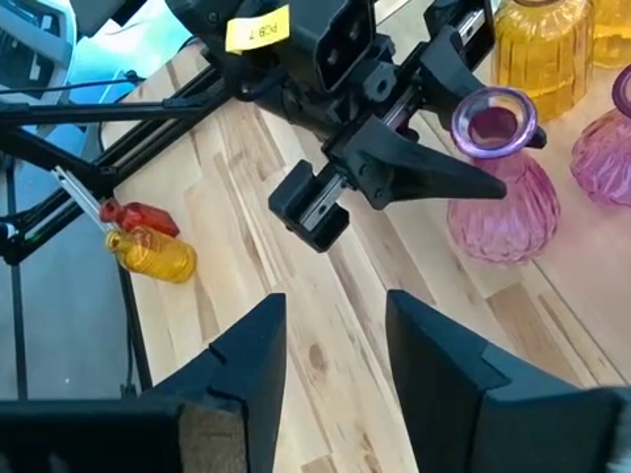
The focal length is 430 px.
The distance between the camera and the spot at pixel column 373, row 325 comes out to 19.3 inches.
The estimated depth of the spot at pixel column 214, row 396 from the camera is 2.3 inches.
The distance between the camera and the spot at pixel column 226, row 112 comes out to 27.5 inches.
The distance of the spot at pixel column 230, row 313 from the spot at pixel column 226, row 112 is about 13.1 inches.
The camera sees the spot at pixel column 230, row 313 at a depth of 22.8 inches.
